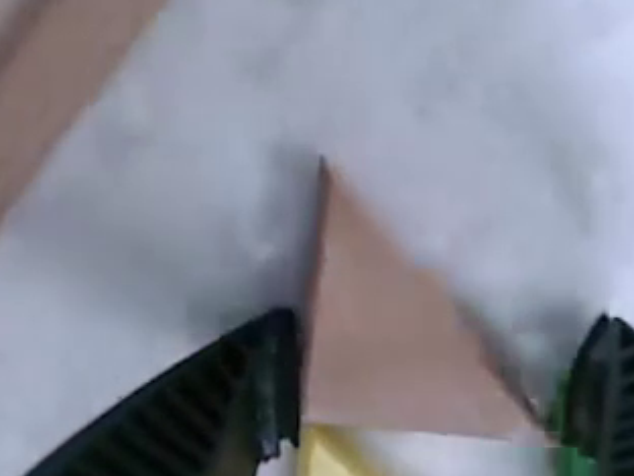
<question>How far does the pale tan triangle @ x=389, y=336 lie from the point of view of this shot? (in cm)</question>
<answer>11.6cm.</answer>
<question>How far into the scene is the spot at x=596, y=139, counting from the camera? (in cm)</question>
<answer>11.4cm.</answer>
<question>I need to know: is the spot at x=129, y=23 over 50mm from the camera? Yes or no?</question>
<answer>Yes.</answer>
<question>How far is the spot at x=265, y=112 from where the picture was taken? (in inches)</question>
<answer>4.4in.</answer>
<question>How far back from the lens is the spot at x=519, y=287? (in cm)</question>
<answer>12.1cm.</answer>
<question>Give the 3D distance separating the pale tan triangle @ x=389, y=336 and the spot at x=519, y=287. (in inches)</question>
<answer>0.8in.</answer>
